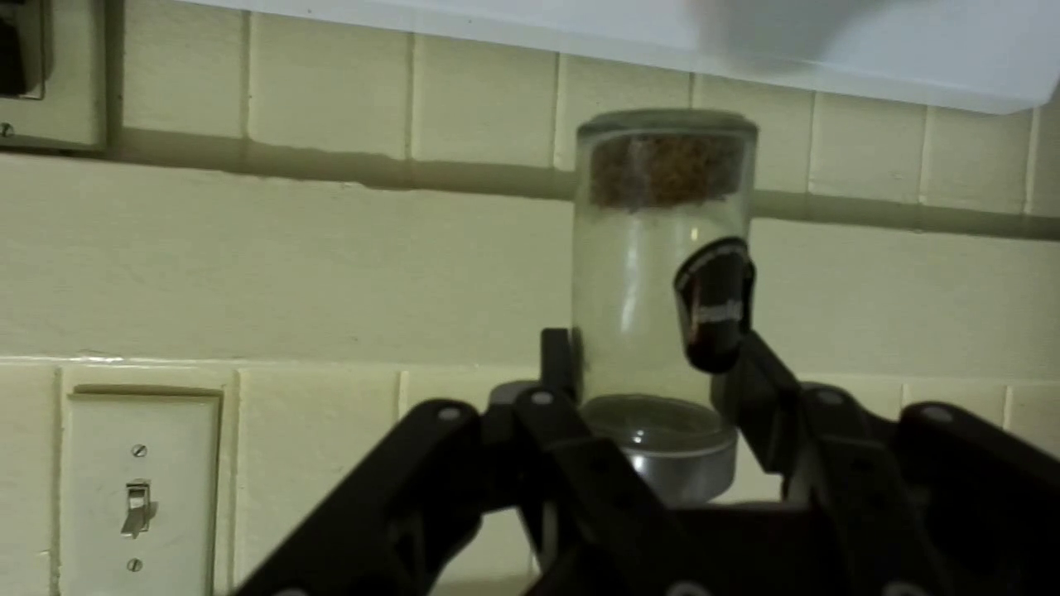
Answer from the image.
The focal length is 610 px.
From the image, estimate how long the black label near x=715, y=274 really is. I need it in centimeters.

3.2 cm

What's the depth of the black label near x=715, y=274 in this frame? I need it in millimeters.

145 mm

